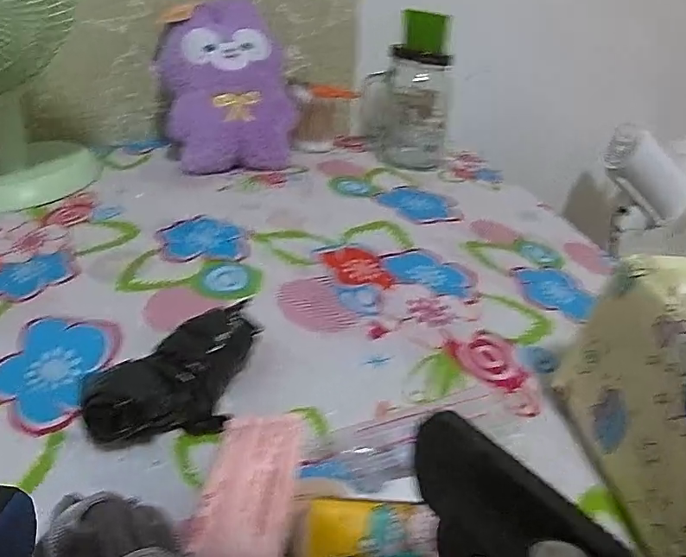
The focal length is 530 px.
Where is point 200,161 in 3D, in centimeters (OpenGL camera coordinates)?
(-14.4, 12.3, -52.9)

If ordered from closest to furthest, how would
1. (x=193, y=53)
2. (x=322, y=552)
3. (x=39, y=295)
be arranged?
(x=322, y=552), (x=39, y=295), (x=193, y=53)

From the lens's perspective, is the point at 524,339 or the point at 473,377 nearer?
the point at 473,377

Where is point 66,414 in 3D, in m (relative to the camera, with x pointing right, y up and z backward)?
(-0.138, -0.068, -0.236)

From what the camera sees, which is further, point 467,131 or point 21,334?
point 467,131

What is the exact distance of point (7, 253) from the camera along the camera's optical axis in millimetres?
366

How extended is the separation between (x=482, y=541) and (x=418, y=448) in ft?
0.104

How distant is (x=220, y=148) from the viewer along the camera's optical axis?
52.8cm

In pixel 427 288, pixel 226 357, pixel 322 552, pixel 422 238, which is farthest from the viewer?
pixel 422 238

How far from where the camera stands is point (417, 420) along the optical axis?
0.245 m

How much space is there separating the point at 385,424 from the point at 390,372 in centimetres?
6.1

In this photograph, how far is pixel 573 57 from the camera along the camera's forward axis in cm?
77.5

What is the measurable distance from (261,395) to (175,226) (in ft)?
0.696

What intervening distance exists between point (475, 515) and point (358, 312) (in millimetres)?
275

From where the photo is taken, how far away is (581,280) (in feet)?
1.449

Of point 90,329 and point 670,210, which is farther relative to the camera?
point 670,210

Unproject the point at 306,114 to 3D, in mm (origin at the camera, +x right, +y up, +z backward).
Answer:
(-37, 194, -609)

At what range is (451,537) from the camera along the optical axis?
0.074 meters

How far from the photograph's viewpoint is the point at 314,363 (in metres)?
0.298

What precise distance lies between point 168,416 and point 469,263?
28.3cm

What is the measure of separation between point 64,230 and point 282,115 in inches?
10.38

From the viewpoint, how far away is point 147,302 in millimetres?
328

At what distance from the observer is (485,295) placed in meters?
0.389
